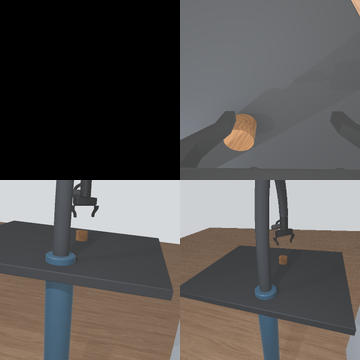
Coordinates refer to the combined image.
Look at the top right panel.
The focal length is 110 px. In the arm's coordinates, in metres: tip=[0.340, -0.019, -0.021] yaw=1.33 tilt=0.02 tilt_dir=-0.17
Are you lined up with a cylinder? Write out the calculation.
Cylinder: at (242, 133)
Spot straight below the gripper: (278, 82)
Gap right in the image ~ -0.055 m
Gap up in the image ~ -0.066 m
Image right, in the arm's axes = (cos(yaw), sin(yaw)) = (cos(1.33), sin(1.33)) = (0.238, 0.971)
Image up, in the arm's axes = (-sin(yaw), cos(yaw)) = (-0.971, 0.238)
Move = gap right * image right + gap up * image up = -0.055 * (0.238, 0.971) + (-0.066) * (-0.971, 0.238) = (0.051, -0.069) m
Target = tip + move = (0.340, -0.019) + (0.051, -0.069) = (0.391, -0.088) m
Distance to move = sqrt(0.051**2 + (-0.069)**2) = 0.086 m
Lined up (within 0.02 m)? 0.086 >= 0.02, so no
